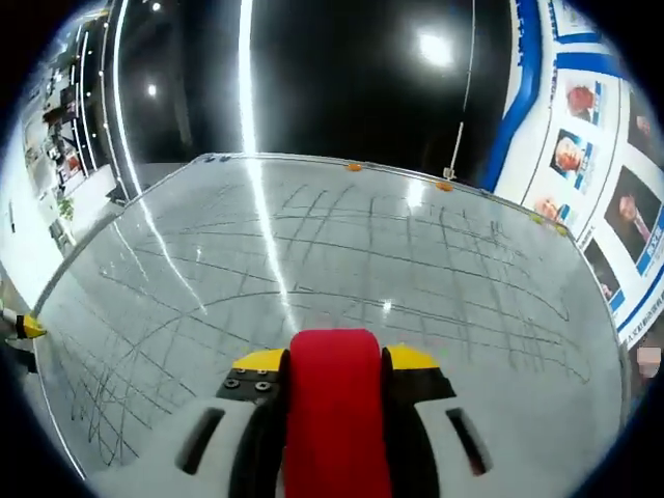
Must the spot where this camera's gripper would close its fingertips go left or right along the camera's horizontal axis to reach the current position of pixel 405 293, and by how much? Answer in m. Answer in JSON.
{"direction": "right", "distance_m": 0.044}

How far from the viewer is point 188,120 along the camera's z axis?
1.874 metres

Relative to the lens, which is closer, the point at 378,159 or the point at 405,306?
the point at 405,306

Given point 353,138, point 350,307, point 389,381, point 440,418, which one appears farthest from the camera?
point 353,138

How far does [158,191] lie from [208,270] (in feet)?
0.964

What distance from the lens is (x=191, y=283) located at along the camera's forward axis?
0.521ft

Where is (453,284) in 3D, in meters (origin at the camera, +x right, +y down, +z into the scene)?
(0.105, 0.028, 0.168)

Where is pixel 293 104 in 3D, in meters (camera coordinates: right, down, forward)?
(-0.348, -1.265, 1.531)

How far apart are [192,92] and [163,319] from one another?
2.818m

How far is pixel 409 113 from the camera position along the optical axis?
54.46 inches

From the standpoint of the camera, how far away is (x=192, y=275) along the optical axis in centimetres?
16.6

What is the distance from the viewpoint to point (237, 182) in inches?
12.31

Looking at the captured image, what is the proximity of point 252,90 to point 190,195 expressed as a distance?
176.4cm

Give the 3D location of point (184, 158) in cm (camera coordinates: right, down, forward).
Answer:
(-204.5, -128.5, 226.1)

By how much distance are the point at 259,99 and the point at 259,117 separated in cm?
18.6

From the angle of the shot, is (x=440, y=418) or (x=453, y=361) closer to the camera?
(x=440, y=418)

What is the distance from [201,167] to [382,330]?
0.468 m

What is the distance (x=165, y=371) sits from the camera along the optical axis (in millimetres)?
98

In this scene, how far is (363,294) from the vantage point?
6.36 inches

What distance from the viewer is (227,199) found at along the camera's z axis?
0.269 metres

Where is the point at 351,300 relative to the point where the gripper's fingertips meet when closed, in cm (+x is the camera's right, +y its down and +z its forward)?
(0.1, -2.0, 3.0)

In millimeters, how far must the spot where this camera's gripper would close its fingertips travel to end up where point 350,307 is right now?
29

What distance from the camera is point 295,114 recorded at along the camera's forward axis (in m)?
1.597

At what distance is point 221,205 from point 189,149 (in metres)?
2.874

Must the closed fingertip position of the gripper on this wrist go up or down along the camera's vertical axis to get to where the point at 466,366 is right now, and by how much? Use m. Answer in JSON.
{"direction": "down", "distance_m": 0.023}

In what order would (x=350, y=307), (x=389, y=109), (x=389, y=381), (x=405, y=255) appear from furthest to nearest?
(x=389, y=109), (x=405, y=255), (x=350, y=307), (x=389, y=381)

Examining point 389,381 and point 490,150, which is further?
point 490,150
